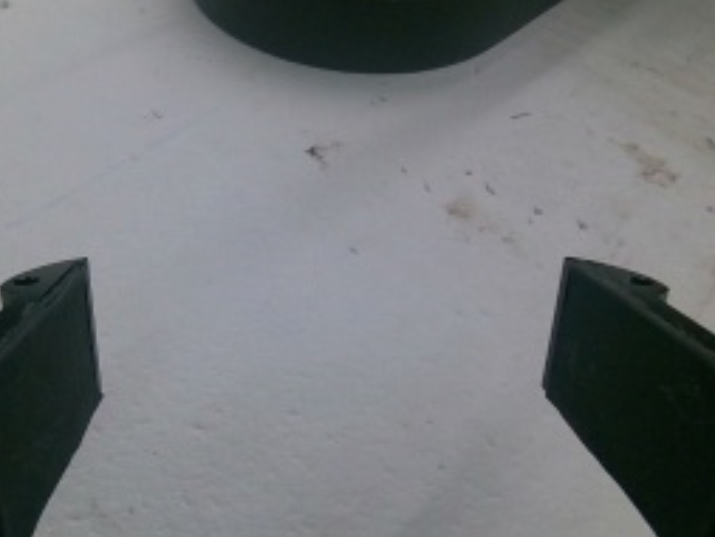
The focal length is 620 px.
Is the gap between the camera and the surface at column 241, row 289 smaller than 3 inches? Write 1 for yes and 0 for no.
0
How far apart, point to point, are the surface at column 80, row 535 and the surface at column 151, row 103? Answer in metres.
0.150 metres
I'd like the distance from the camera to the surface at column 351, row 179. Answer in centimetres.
20.4 centimetres
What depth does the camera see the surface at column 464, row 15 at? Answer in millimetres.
238 millimetres
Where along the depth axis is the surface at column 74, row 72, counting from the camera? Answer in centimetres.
22.1 centimetres
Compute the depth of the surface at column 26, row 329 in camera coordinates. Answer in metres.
0.075 metres
